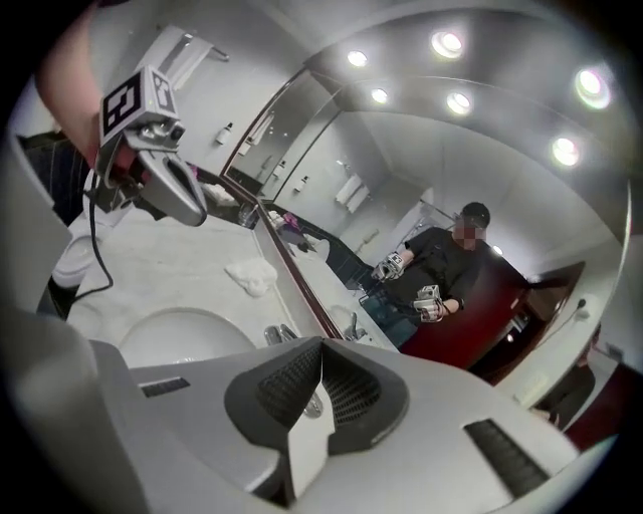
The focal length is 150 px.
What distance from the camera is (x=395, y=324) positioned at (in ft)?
2.862

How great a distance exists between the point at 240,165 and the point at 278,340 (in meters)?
1.457

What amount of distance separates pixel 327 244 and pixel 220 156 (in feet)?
4.483

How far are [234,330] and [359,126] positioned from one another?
1.874 metres

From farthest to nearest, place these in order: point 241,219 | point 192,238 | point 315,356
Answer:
point 241,219 → point 192,238 → point 315,356

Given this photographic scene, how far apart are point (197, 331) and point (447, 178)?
209.4 cm

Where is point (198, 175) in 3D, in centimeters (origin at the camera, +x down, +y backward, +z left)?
(-62.3, -83.0, 90.7)

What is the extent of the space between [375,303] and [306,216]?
1.180 metres

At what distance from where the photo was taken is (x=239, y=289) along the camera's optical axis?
0.460 m

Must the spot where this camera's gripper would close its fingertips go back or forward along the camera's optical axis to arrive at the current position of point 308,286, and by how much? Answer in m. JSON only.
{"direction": "forward", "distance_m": 0.384}

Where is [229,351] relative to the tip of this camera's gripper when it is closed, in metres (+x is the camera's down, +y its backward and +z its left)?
(0.160, -0.180, 0.210)

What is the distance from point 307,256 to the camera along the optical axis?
110.0cm

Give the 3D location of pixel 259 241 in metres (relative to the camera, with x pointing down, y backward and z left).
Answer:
(-0.101, -0.769, 0.337)

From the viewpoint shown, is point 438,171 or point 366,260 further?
point 366,260

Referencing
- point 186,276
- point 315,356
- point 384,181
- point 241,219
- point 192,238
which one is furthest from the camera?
point 384,181

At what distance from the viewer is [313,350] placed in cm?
9.4

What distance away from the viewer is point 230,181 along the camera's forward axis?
3.085 ft

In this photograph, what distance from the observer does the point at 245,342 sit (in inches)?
13.09

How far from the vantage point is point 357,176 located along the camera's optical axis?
5.113 ft

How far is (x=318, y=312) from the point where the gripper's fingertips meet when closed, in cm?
34.4

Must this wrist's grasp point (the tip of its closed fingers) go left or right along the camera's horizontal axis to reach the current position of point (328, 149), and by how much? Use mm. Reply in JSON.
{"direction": "right", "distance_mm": 56}

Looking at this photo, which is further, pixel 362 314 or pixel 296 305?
pixel 362 314

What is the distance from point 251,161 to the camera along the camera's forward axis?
1.147m

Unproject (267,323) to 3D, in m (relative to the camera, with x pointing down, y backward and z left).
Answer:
(0.194, -0.427, 0.168)

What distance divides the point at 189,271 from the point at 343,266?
6.077 feet

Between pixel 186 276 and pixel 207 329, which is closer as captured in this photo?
pixel 207 329

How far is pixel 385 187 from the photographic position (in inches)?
72.26
